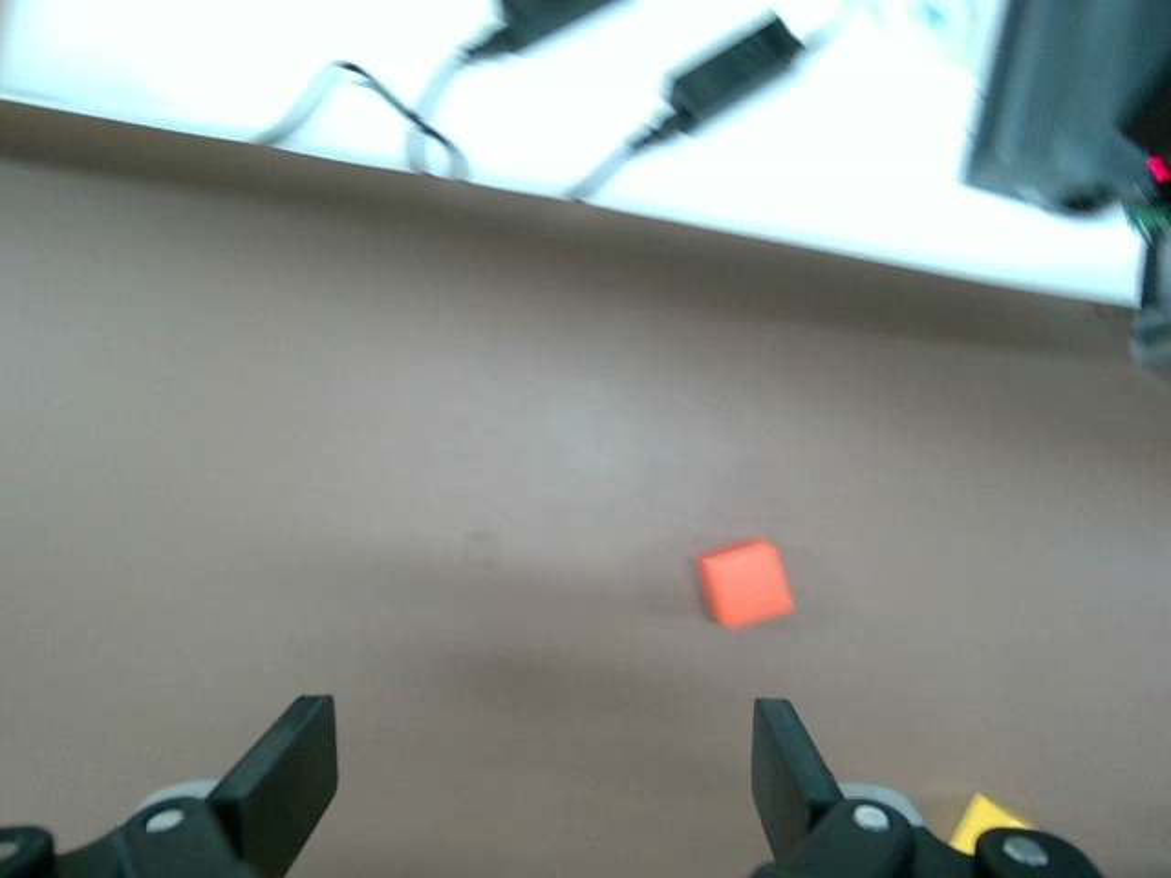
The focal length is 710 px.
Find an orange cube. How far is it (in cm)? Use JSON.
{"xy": [745, 584], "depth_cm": 50.1}
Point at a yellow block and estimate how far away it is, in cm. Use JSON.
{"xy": [985, 814], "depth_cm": 52.4}
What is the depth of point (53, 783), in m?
0.522
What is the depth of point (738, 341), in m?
0.559
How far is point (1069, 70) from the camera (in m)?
0.507
